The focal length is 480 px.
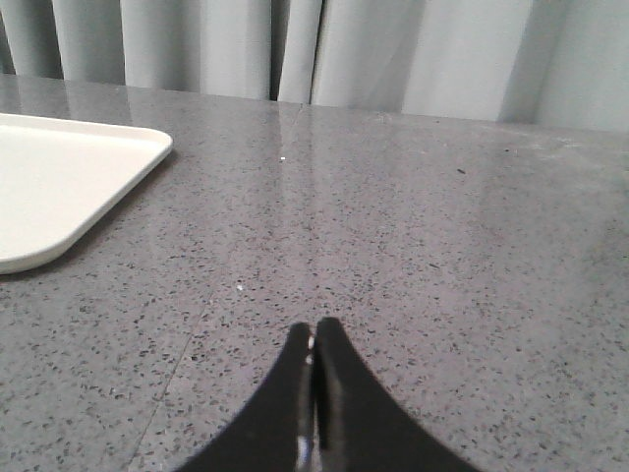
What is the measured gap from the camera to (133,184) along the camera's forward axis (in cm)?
34.3

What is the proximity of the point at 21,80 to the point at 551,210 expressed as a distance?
61.5cm

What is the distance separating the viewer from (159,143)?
42.3cm

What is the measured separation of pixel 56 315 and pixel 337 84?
0.46 meters

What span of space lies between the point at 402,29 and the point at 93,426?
557 millimetres

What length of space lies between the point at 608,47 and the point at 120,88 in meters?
0.59

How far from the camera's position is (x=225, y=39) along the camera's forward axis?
1.949ft

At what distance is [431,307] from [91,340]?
0.17 m

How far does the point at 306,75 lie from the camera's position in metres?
0.60

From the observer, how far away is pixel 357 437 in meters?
0.07

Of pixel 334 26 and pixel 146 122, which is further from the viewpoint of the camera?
pixel 334 26

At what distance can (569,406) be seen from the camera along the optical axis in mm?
203

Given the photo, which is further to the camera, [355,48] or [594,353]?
[355,48]

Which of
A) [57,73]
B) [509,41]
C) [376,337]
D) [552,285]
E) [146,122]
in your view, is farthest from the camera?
[57,73]

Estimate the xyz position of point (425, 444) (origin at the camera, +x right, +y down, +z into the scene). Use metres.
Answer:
(0.015, 0.029, 0.065)

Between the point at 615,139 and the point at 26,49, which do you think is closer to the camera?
the point at 615,139

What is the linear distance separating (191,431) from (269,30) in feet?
1.70

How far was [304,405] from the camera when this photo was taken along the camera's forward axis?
78 mm

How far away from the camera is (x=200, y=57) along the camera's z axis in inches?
24.41

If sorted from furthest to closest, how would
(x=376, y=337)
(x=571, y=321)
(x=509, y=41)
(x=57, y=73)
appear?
(x=57, y=73) → (x=509, y=41) → (x=571, y=321) → (x=376, y=337)

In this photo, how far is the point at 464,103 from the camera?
0.61 m

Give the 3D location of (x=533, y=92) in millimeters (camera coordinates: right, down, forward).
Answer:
(278, -165, 613)

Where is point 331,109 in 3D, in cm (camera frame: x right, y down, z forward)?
(2.5, -14.1, 59.6)
